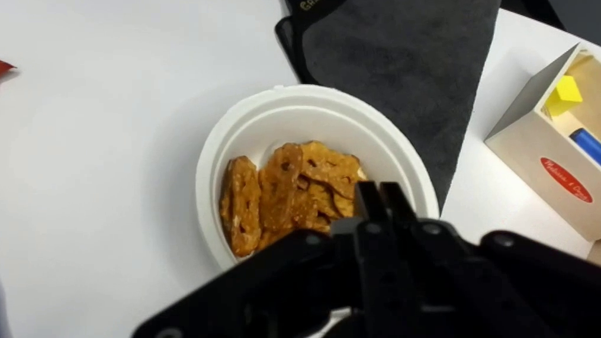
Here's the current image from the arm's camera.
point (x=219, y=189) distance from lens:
26.0 centimetres.
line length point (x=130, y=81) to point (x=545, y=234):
36.9 centimetres.
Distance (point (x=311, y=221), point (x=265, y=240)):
3.1 centimetres.
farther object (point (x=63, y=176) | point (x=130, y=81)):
Point (x=130, y=81).
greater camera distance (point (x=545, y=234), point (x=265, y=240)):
Point (x=545, y=234).
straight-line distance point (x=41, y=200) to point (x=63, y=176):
1.9 centimetres.
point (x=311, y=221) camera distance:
27.3 centimetres.
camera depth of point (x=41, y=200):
26.1 centimetres.
